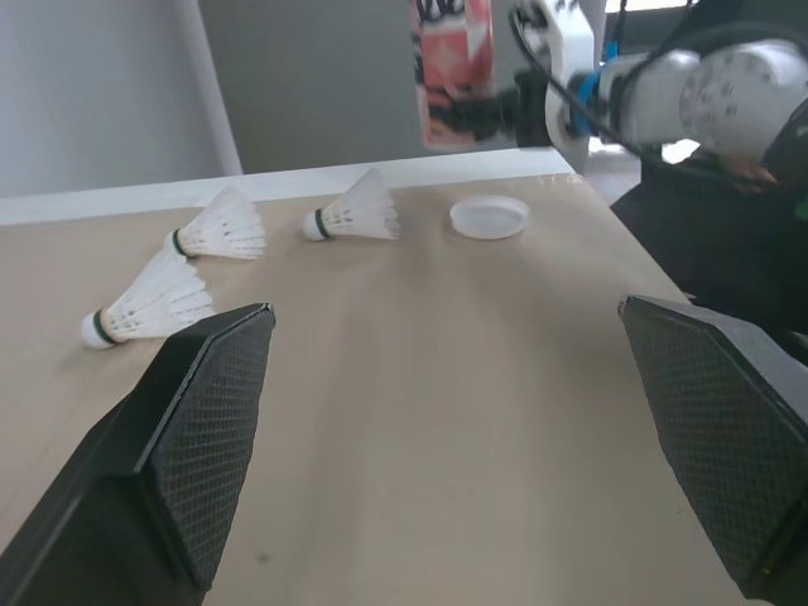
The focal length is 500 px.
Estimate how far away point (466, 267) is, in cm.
41.9
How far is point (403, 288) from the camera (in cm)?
39.7
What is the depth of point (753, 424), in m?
0.064
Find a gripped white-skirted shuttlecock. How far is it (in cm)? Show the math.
Position in the image: (229, 230)
Opposite edges: (214, 255), (217, 194)
Apparent size = √((217 - 214)² + (255 - 194)²) = 61 px
True size ≈ 5.2 cm
Depth = focal length · true size / apparent size = 500 · 5.2 / 61 = 42.6 cm
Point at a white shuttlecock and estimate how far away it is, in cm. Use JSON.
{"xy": [167, 299], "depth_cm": 34.1}
